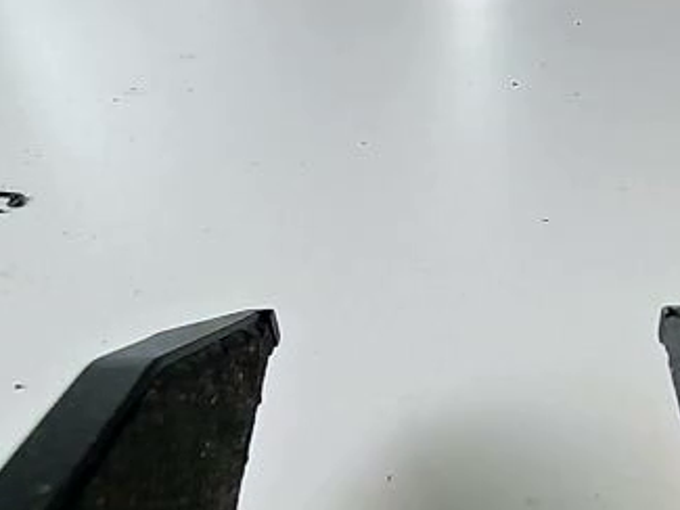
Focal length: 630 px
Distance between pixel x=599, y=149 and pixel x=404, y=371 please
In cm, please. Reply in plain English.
roughly 11.5 cm
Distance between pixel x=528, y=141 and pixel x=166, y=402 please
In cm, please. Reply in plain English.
roughly 16.1 cm
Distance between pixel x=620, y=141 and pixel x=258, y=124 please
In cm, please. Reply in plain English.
roughly 12.2 cm
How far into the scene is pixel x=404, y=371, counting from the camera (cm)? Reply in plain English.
Close to 12.2 cm.
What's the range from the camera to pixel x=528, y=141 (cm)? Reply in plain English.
Looks like 20.1 cm.
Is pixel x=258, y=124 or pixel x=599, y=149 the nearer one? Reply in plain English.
pixel x=599, y=149
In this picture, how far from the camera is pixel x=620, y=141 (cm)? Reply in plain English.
It's roughly 19.6 cm from the lens.
